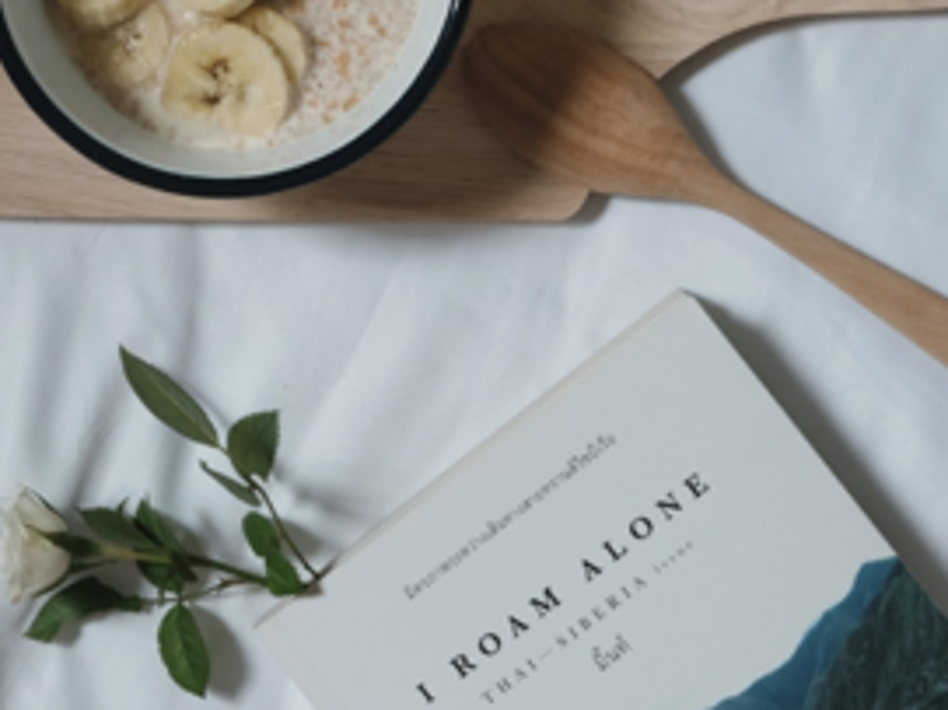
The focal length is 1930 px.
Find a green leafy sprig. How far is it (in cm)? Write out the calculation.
Pixel: (169, 547)
Endpoints: (54, 638), (253, 414)
Size in the image = √((253 − 54)² + (638 − 414)²) = 300 px
Real size ≈ 8.3 cm
Depth = focal length × real size / size in the image = 1930 × 8.3 / 300 = 53.4 cm
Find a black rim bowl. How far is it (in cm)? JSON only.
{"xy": [225, 180], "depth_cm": 49.5}
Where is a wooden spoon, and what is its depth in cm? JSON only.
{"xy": [659, 159], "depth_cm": 52.2}
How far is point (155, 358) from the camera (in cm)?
55.4
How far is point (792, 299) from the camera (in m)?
0.544
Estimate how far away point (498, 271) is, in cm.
54.6
